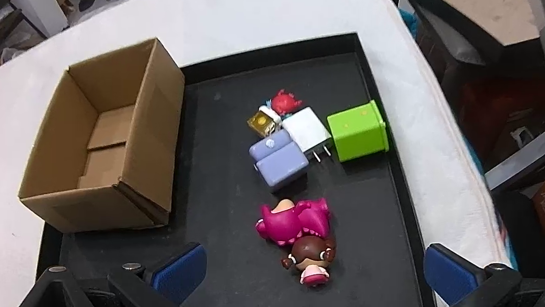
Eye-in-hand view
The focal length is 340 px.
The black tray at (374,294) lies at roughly 26.3 centimetres from the camera.
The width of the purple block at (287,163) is 2.9 centimetres.
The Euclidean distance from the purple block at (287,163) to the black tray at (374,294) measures 13.3 centimetres.
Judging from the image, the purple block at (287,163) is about 4.1 centimetres long.
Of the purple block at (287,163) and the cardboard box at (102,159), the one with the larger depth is the cardboard box.
